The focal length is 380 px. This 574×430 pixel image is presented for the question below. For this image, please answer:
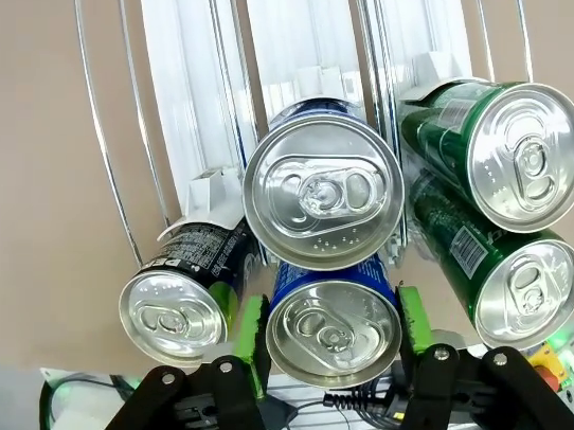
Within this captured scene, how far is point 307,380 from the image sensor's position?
138 millimetres

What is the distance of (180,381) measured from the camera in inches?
4.15

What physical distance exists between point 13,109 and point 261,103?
0.22 m

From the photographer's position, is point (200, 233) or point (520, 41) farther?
point (520, 41)

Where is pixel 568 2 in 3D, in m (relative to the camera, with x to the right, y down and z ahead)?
(0.211, -0.160, 0.200)

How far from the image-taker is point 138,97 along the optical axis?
252mm

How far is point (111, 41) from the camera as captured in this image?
24.0 centimetres

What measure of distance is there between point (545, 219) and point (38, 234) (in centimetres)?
37.0

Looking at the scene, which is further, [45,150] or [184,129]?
[45,150]

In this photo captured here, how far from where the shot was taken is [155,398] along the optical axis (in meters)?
0.10

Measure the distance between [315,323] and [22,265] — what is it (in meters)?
0.33

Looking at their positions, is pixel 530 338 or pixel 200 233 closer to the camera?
pixel 530 338

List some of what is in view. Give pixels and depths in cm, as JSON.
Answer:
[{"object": "blue can", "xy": [332, 332], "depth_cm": 13.5}]

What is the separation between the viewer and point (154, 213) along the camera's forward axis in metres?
0.28

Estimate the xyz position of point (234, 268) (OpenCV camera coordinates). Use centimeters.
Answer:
(-2.6, 2.6, 18.6)

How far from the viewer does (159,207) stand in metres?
0.28

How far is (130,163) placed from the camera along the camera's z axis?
0.27m

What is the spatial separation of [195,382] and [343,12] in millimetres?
221
